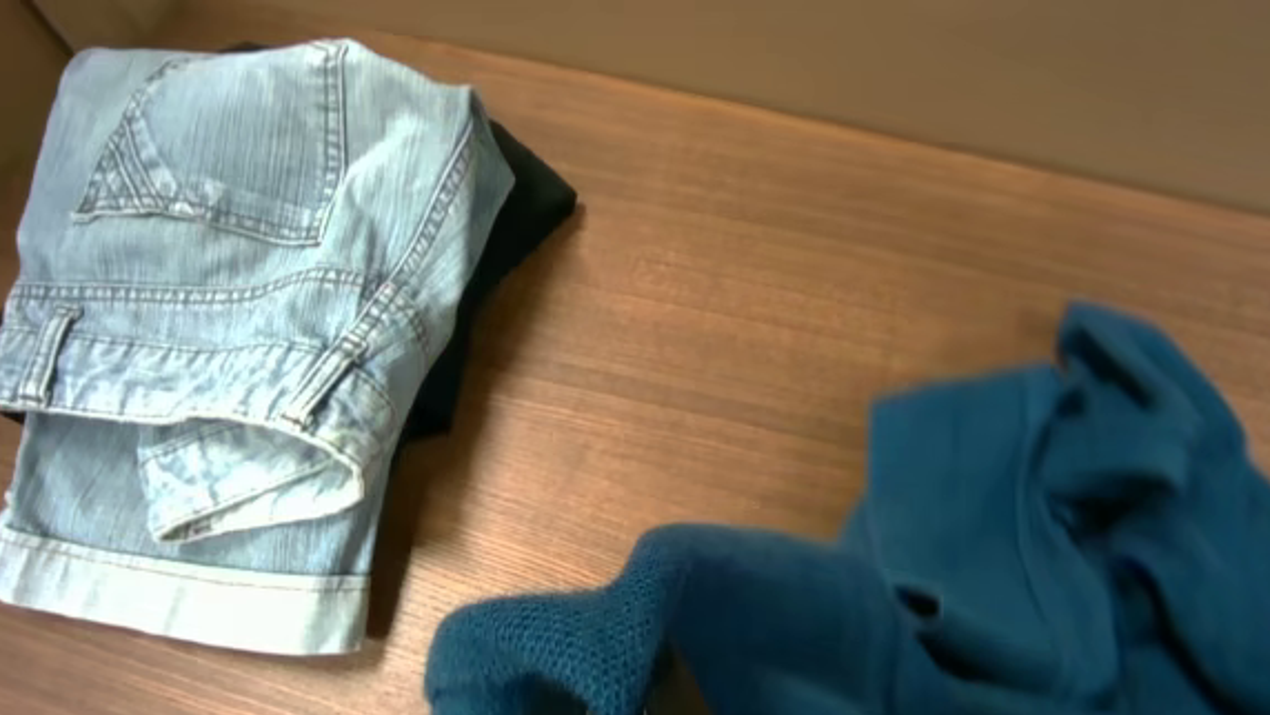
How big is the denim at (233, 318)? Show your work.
Actual span: about 29.7 cm
Edge pixels: (147, 629), (310, 43)
Span in the image = sqrt((310 - 147)^2 + (629 - 43)^2) = 608 px
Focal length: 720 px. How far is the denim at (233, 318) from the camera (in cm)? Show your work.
Distance = focal length * actual span / span in the image = 720 * 29.7 / 608 = 35.2 cm
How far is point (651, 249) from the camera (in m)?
0.452
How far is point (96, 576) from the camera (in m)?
0.346
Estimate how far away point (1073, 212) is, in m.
0.454
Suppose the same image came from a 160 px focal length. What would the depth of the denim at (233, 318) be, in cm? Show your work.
Distance = focal length * actual span / span in the image = 160 * 29.7 / 608 = 7.8 cm
